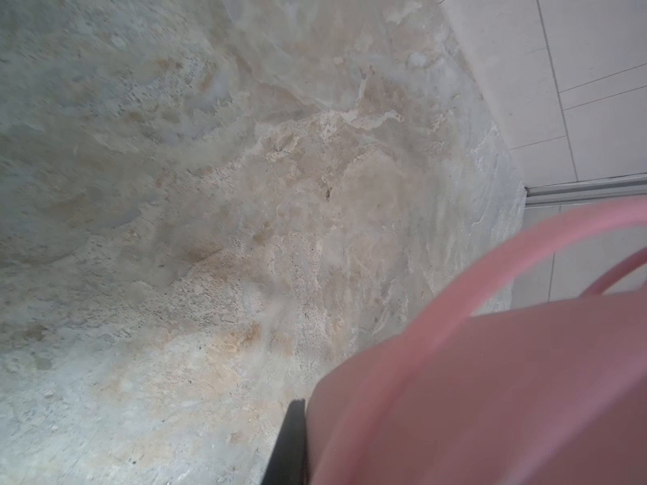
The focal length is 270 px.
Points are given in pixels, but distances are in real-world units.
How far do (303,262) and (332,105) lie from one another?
0.119 meters

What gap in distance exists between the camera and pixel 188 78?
148 mm

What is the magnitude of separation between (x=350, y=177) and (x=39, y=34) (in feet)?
0.628

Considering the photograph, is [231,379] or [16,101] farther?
[231,379]

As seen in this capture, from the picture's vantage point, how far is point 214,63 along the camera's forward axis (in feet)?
0.518

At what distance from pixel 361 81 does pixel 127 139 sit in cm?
19.3

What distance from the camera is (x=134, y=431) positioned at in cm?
12.7

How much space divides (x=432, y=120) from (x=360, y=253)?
19.0cm

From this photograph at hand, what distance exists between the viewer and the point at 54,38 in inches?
4.40

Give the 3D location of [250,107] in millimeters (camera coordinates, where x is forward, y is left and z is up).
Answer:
(173, 48, 79)

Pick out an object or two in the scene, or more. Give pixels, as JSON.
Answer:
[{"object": "blurred pink mass", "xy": [518, 399]}]

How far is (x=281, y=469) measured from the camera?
2.53 inches

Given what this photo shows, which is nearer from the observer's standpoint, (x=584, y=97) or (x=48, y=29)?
(x=48, y=29)

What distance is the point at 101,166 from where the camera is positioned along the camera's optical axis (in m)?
0.121

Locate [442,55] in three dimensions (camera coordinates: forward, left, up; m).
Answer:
(0.347, -0.140, 0.207)

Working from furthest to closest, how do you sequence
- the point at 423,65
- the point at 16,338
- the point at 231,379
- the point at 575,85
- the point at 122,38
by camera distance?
1. the point at 575,85
2. the point at 423,65
3. the point at 231,379
4. the point at 122,38
5. the point at 16,338

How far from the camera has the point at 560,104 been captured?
0.463 meters

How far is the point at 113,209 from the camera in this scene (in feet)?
0.406
